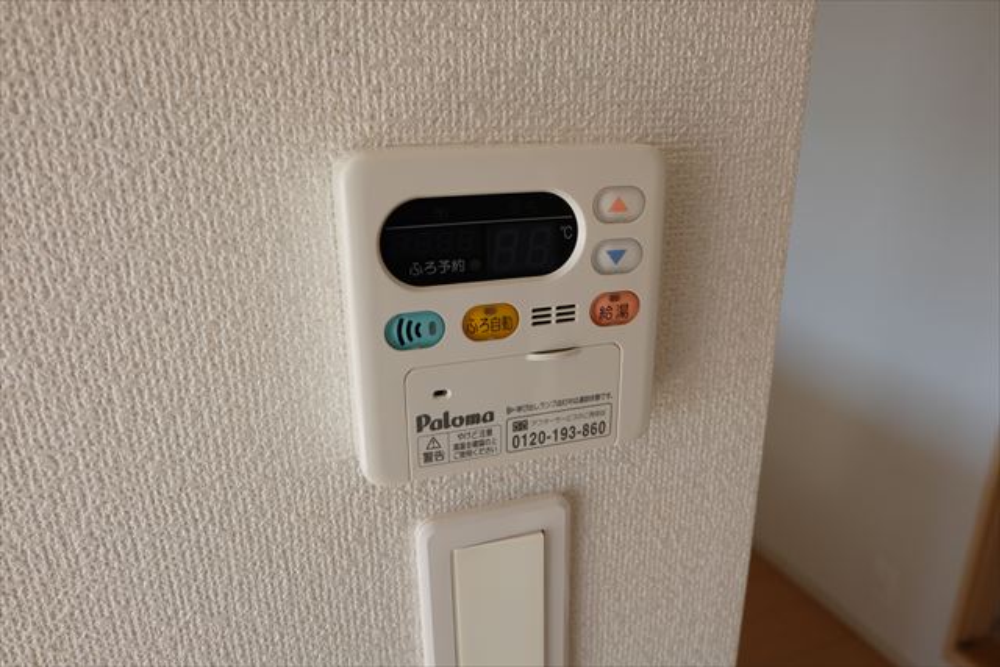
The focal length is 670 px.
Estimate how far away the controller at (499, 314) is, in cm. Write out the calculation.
Opposite edges: (497, 145), (497, 463)
Actual size ≈ 12.2 cm
Size in the image = 463 − 145 = 318 px
Depth = focal length × actual size / size in the image = 670 × 12.2 / 318 = 25.7 cm
